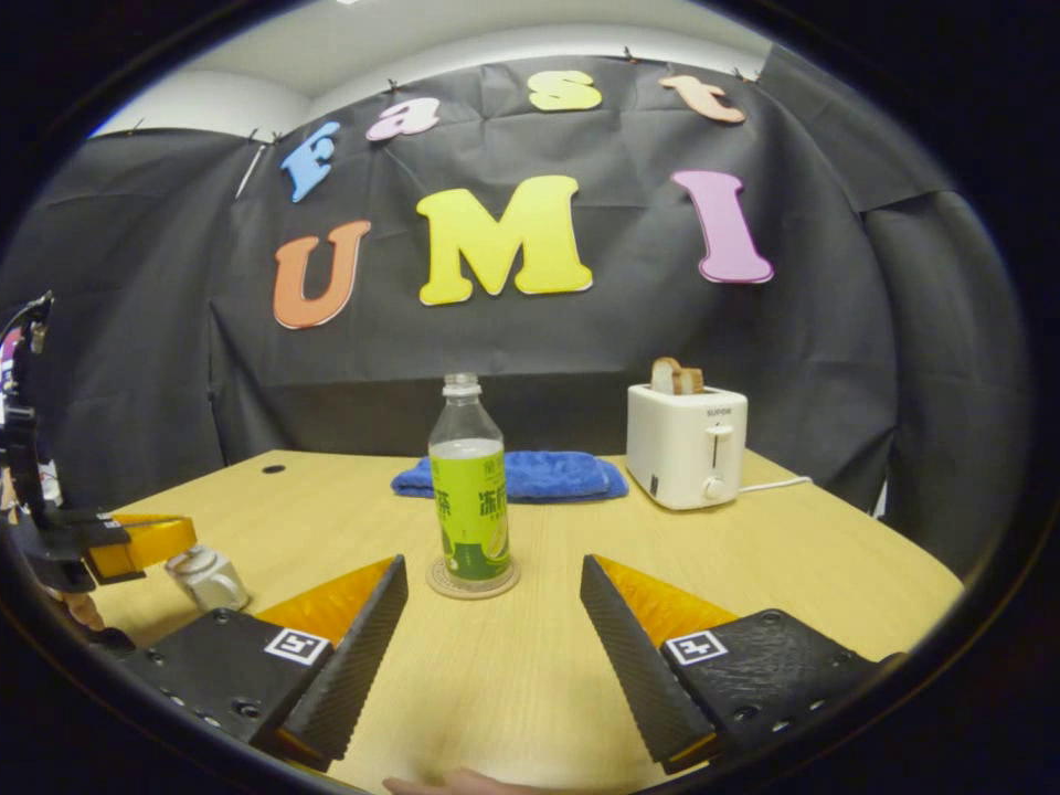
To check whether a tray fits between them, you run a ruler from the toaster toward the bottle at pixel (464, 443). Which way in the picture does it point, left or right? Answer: Left
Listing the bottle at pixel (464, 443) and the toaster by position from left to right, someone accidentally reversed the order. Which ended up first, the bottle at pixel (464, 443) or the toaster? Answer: The toaster
